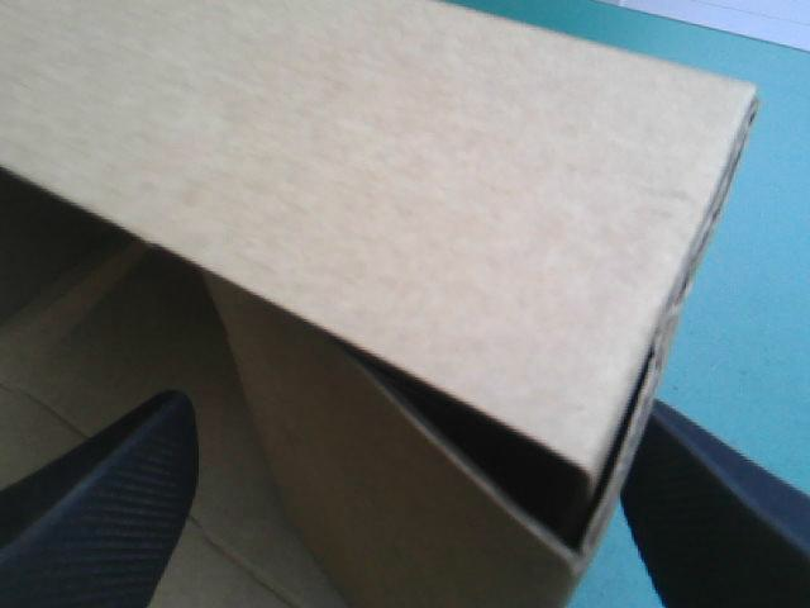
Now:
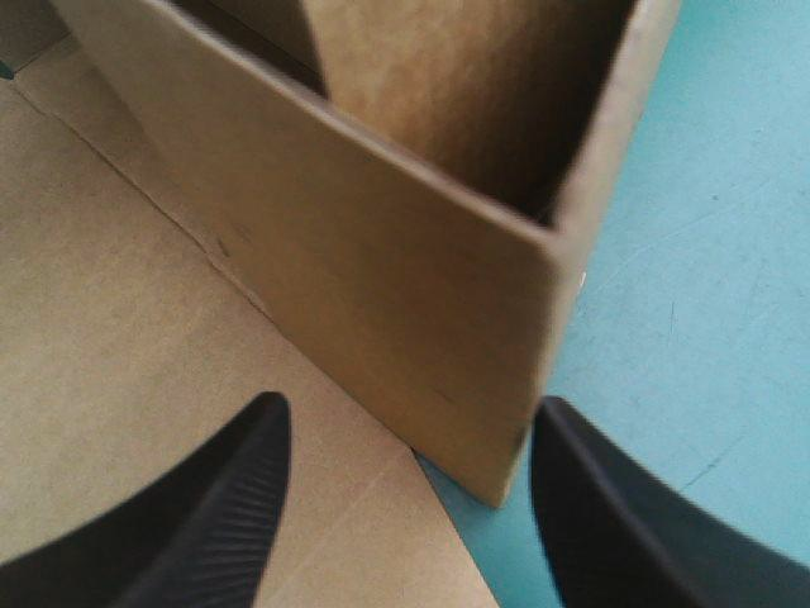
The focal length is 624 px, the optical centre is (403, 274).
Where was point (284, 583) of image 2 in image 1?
out of view
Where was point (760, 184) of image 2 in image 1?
[709, 365]
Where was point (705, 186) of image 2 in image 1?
[666, 373]
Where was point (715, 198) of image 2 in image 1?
[677, 383]
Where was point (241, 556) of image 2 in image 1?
on the gripper
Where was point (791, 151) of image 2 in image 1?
[725, 331]
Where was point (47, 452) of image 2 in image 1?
out of view
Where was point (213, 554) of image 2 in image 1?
on the gripper
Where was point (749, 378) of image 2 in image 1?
hidden
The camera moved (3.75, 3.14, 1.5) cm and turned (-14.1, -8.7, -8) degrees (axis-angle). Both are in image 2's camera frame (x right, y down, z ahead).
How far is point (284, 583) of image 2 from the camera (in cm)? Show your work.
Same point in image 1: out of view, so can't triangulate
Estimated depth ≈ 20.7 cm
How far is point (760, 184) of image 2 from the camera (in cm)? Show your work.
Same point in image 1: (709, 365)
Lens distortion: small
Corrected for the turn = (709, 365) rotated by (14.1, 8.7, 8) degrees = (825, 264)
Disparity in y = 264 − 184 = 80 px
Pixels from centre = 264 − 274 = -10 px
Depth = (focal length × move down − pixels from centre × move ahead) / disparity = (624 × 3.14 − (-10) × 1.5) / 80 = (1959.36 − (-15)) / 80 = 1974.36 / 80 = 24.7 cm
